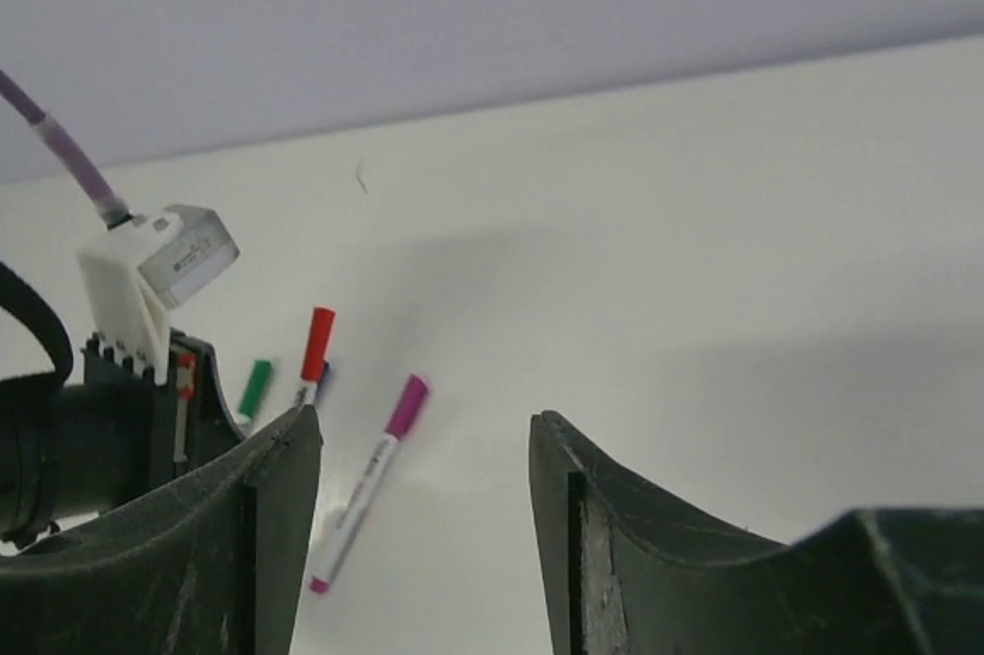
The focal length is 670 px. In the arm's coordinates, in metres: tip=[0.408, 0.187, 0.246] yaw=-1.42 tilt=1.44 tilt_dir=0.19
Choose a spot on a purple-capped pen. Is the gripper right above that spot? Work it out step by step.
Purple-capped pen: pixel (401, 418)
Where the gripper would land: (590, 606)
Offset right in the picture: about -0.103 m
Offset up in the picture: about 0.115 m
Picture right, in the arm's axes = (cos(yaw), sin(yaw)) = (cos(-1.42), sin(-1.42)) = (0.150, -0.989)
Picture up, in the arm's axes = (-sin(yaw), cos(yaw)) = (0.989, 0.150)
Move = offset right * picture right + offset up * picture up = -0.103 * (0.150, -0.989) + 0.115 * (0.989, 0.150) = (0.098, 0.119) m
Goal = tip + move = (0.408, 0.187) + (0.098, 0.119) = (0.506, 0.306) m
Distance to move = sqrt(0.098^2 + 0.119^2) = 0.154 m
Lined up (within 0.02 m)? 0.154 >= 0.02, so no
